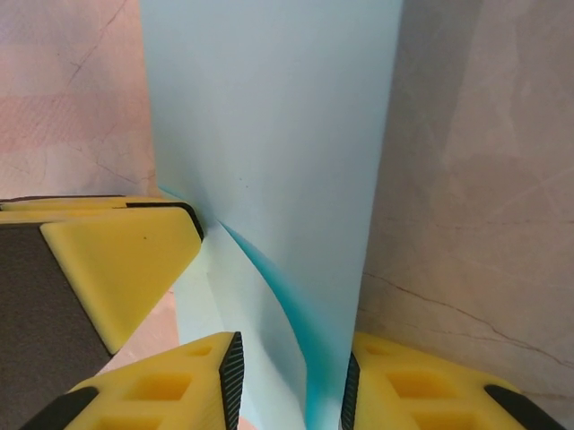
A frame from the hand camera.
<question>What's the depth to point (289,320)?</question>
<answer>10.1 cm</answer>
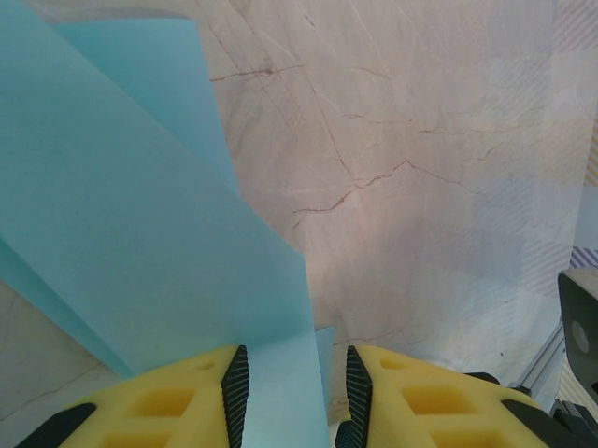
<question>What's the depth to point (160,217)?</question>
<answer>7.9 cm</answer>
